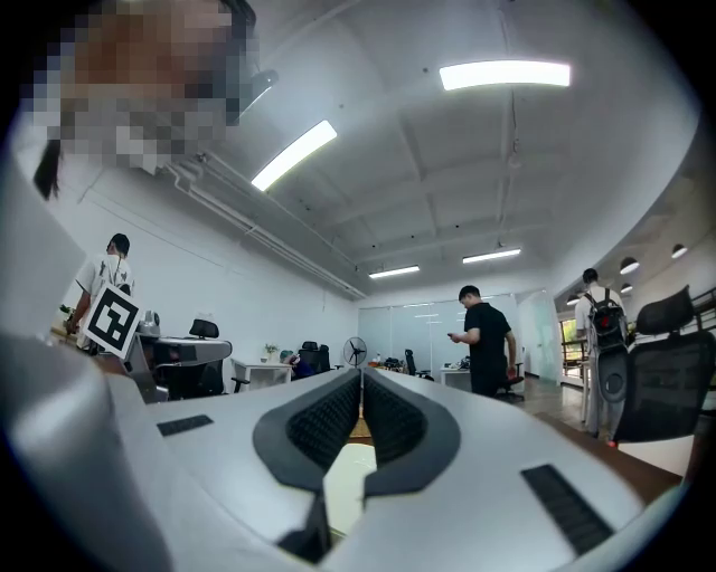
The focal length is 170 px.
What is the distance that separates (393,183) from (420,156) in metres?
0.660

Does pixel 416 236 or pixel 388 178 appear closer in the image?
pixel 388 178

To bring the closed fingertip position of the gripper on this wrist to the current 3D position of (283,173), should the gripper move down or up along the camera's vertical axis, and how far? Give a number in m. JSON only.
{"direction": "up", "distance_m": 1.287}

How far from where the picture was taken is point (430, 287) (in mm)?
4472

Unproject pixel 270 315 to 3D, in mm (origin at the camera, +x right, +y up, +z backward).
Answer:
(-1763, -559, -2989)

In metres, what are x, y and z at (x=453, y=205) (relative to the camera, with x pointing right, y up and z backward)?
(1.799, 1.606, -2.888)

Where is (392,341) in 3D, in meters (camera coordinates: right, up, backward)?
(0.831, -1.510, -4.483)

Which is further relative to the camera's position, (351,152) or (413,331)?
(413,331)

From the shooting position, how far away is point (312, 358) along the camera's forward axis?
11.618 feet

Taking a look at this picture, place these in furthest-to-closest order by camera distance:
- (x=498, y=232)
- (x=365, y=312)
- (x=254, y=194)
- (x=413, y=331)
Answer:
1. (x=365, y=312)
2. (x=413, y=331)
3. (x=498, y=232)
4. (x=254, y=194)

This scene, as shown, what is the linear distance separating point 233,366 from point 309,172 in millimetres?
3451

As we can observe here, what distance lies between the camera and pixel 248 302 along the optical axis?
8.742 ft

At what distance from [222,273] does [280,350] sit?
1.713 meters

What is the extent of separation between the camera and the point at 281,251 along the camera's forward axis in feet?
9.613

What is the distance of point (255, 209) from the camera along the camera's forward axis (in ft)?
8.738

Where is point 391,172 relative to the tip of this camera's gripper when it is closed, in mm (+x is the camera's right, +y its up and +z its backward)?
(489, 1950, -2363)

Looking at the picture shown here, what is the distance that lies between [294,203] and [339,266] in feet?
6.848

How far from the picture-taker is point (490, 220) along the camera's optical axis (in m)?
3.065

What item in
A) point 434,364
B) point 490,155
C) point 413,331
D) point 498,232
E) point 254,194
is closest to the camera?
point 490,155

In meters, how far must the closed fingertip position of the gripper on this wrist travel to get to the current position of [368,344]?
4.986

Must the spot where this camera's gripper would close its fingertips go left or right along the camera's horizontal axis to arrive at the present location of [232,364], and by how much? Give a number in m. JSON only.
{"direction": "left", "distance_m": 2.074}

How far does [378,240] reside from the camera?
167.02 inches

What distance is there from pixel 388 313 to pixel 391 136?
4.150 meters

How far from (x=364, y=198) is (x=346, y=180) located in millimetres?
519

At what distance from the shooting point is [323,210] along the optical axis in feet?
10.974

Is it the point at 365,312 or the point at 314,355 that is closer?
the point at 314,355

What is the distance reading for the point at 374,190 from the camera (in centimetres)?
285.0
